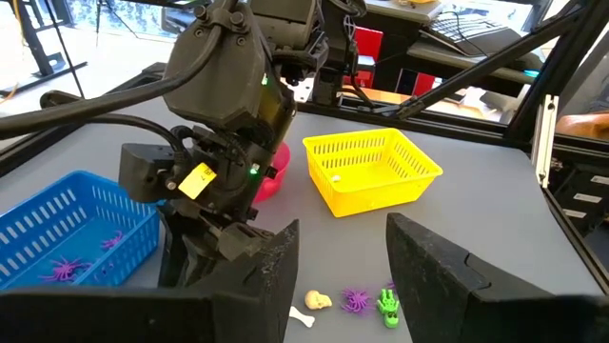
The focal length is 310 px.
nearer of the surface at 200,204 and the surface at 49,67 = surface at 200,204
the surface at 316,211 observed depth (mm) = 386
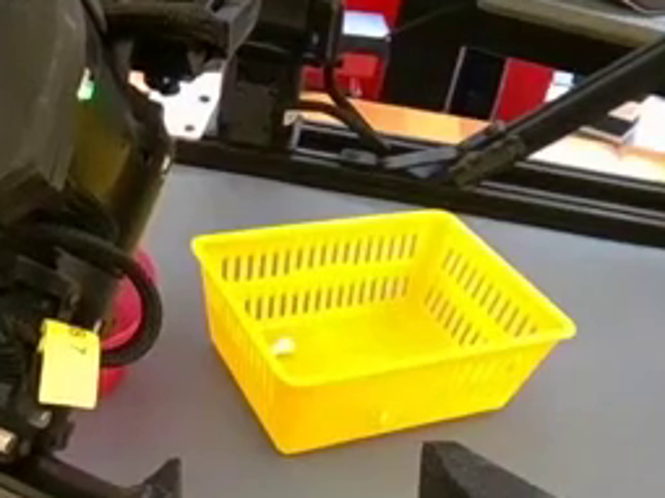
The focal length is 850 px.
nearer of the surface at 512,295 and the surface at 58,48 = surface at 58,48
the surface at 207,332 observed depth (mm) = 438
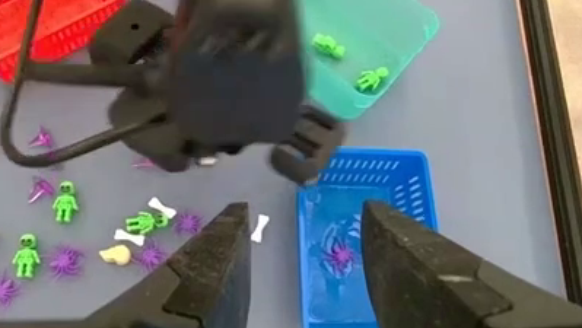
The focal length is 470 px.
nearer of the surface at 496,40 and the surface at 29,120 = surface at 29,120
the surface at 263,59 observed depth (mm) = 186
